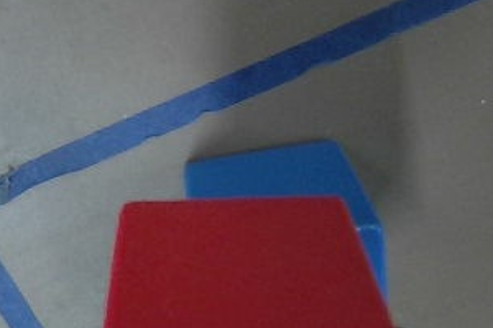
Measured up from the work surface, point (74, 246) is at 0.00 meters.
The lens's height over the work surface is 0.21 meters.
